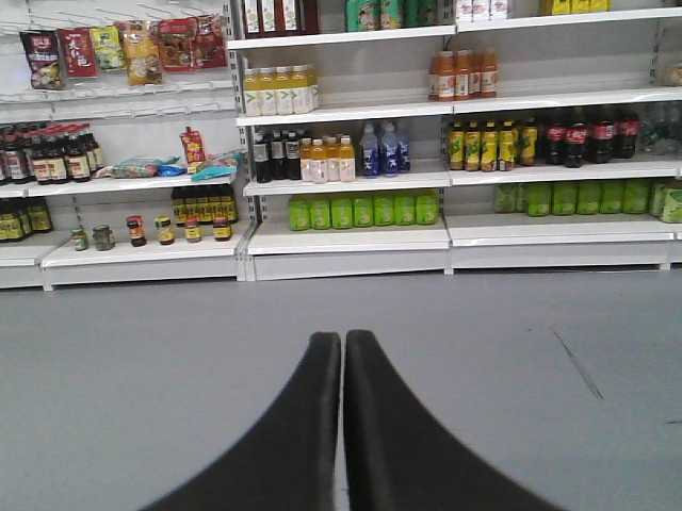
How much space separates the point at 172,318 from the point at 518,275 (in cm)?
139.8

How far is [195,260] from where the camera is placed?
2341 mm

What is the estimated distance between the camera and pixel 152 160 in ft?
8.144

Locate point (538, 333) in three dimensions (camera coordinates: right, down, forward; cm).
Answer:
(67.3, 31.5, 177.1)

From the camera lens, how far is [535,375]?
1574 millimetres

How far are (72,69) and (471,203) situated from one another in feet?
6.314

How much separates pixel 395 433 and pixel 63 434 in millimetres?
1723

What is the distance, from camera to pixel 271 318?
2.050m

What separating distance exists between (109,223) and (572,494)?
237.3 cm

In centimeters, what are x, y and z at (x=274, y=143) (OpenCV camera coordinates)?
(-27.8, -42.6, 231.5)

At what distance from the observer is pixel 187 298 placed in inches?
89.21

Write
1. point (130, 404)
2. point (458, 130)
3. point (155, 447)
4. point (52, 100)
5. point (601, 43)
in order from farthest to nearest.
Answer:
1. point (52, 100)
2. point (601, 43)
3. point (458, 130)
4. point (130, 404)
5. point (155, 447)

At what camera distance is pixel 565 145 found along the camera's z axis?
2.049 metres

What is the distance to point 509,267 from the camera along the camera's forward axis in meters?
2.174

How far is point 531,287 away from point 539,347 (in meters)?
0.384

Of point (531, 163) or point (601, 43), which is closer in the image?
point (531, 163)

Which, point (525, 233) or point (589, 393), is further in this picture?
point (525, 233)

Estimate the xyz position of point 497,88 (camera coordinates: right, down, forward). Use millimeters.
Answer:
(711, -676, 2358)

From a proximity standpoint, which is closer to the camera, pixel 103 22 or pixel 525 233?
pixel 525 233

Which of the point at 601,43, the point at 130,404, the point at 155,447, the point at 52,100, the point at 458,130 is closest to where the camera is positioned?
the point at 155,447

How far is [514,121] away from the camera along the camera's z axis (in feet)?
6.902

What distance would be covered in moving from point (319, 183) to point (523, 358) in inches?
39.91

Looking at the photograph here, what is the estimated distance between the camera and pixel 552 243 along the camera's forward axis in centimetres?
211.2
